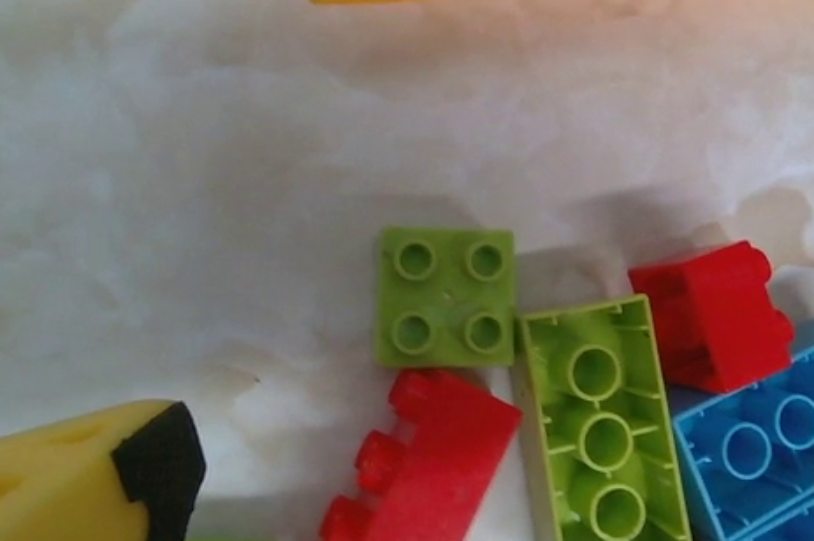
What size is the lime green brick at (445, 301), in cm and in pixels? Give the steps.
Physical size ≈ 3.0 cm
Opposite edges: (445, 230), (445, 366)
Apparent size = 366 - 230 = 136 px
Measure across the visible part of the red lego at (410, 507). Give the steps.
Physical size ≈ 2.5 cm
Opposite edges: (359, 482), (464, 535)
Apparent size = √((464 - 359)² + (535 - 482)²) = 118 px
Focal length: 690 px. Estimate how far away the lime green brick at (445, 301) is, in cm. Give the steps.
Depth = focal length × physical size / apparent size = 690 × 3.0 / 136 = 15.2 cm
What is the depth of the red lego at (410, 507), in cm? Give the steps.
Depth = focal length × physical size / apparent size = 690 × 2.5 / 118 = 14.6 cm
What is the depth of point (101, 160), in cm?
16.4
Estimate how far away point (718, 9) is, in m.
0.210
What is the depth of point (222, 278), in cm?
16.6
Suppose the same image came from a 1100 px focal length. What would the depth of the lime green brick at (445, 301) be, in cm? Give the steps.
Depth = focal length × physical size / apparent size = 1100 × 3.0 / 136 = 24.3 cm
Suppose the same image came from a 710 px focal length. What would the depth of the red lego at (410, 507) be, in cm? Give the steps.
Depth = focal length × physical size / apparent size = 710 × 2.5 / 118 = 15.0 cm
